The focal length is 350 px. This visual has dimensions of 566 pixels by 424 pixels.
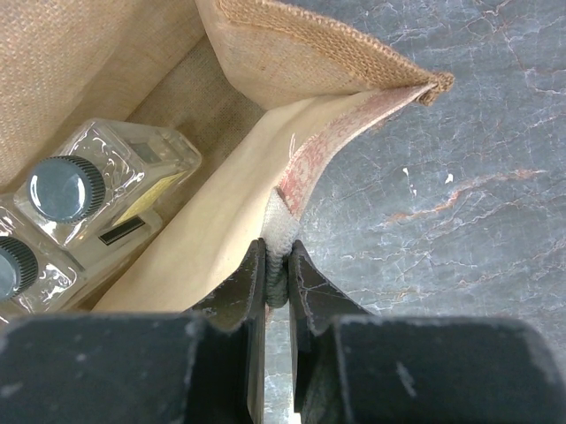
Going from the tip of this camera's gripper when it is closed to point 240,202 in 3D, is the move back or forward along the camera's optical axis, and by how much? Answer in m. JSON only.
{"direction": "forward", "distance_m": 0.120}

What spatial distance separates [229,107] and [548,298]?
0.410 meters

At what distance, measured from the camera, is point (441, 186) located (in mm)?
362

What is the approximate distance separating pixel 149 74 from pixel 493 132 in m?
0.340

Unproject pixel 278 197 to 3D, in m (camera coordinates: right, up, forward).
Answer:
(-0.002, 0.006, 0.133)

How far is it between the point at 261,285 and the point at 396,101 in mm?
78

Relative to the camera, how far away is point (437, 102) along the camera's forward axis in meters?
0.344

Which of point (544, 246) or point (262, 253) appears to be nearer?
point (262, 253)

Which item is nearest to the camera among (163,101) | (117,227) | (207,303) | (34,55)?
(207,303)

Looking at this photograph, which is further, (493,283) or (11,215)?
(493,283)

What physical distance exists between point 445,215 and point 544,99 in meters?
0.151

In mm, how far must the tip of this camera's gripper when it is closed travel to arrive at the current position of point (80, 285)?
147

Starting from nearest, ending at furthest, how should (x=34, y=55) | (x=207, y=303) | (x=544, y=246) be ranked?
(x=207, y=303) < (x=34, y=55) < (x=544, y=246)

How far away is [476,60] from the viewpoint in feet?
1.108

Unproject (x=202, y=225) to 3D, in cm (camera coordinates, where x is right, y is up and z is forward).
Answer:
(-7.1, -1.1, 30.2)

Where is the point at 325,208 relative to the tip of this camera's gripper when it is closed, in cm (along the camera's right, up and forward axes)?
(4.7, 2.2, 21.5)

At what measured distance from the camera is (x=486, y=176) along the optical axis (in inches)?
14.18

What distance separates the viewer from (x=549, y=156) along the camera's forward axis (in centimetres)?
35.7

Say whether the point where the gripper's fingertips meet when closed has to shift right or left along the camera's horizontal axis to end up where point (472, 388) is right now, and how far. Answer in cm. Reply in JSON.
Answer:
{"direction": "right", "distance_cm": 1.9}

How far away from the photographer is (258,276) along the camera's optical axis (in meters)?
0.105

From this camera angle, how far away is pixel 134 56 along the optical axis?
0.857 ft

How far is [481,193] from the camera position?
0.363 meters

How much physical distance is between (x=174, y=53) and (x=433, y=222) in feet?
1.007

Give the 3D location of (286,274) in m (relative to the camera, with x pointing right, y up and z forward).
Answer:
(0.001, -0.023, 0.132)

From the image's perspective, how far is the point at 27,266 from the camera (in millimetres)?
191

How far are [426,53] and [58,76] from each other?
314 mm

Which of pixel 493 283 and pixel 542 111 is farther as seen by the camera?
pixel 493 283
